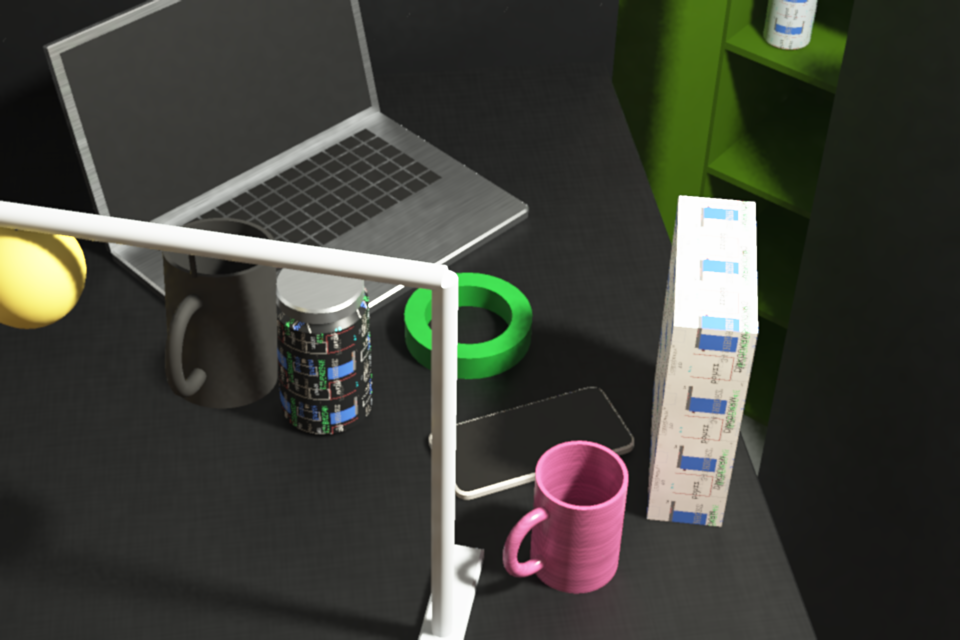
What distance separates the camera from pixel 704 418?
3.781 ft

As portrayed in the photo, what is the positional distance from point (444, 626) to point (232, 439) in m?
0.269

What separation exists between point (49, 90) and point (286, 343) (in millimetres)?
564

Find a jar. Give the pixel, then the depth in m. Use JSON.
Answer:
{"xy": [323, 350], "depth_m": 1.224}

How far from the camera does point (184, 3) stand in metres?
1.415

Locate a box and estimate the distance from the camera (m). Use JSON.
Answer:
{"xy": [703, 360], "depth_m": 1.115}

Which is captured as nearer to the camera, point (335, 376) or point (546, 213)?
point (335, 376)

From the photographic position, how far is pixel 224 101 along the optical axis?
147.7cm

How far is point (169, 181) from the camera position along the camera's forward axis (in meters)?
1.462

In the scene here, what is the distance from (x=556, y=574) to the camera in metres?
1.170

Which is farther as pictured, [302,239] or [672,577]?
[302,239]

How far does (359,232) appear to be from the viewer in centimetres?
146.9

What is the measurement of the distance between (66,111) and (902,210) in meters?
0.845

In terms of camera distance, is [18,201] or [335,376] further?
[18,201]

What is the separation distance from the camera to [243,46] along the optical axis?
1474 mm

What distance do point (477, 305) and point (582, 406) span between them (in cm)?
15.7

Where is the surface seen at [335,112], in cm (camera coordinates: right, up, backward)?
(-14.3, 20.6, -157.4)

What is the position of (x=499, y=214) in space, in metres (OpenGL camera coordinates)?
(0.018, 0.099, -1.493)

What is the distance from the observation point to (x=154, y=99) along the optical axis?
142.4cm
